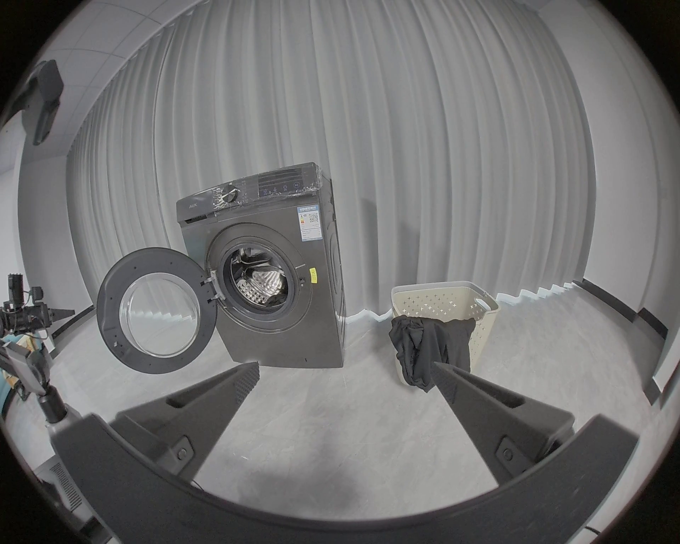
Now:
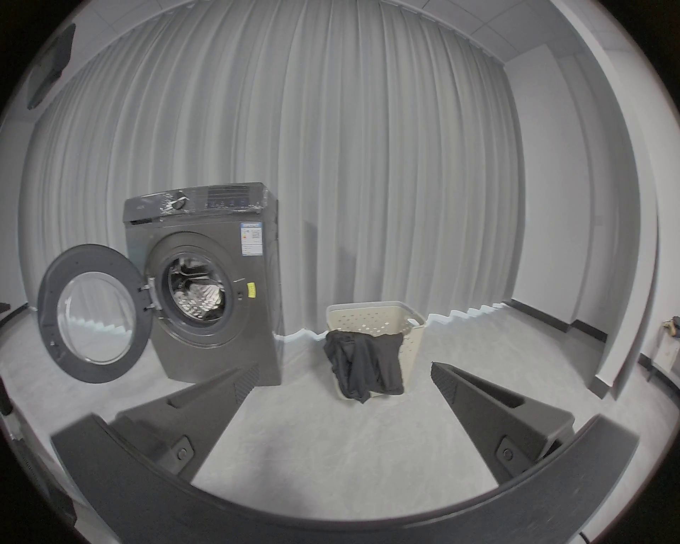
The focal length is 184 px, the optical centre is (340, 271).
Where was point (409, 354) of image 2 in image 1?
[479, 341]
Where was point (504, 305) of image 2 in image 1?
[574, 285]
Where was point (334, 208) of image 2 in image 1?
[392, 181]
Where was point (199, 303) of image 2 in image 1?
[262, 289]
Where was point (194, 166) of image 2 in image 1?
[240, 158]
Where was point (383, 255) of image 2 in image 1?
[448, 230]
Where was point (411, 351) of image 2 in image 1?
[481, 338]
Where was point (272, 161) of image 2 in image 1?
[319, 140]
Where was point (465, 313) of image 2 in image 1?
[534, 294]
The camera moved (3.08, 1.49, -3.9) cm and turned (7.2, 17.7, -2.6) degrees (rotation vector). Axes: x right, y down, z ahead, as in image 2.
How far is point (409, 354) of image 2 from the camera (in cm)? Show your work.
Same point in image 1: (479, 341)
Lens distortion: too large to triangulate
Depth by eye ≈ 67.4 cm
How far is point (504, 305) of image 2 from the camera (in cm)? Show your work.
Same point in image 1: (574, 285)
Lens distortion: too large to triangulate
Depth by eye ≈ 160.0 cm
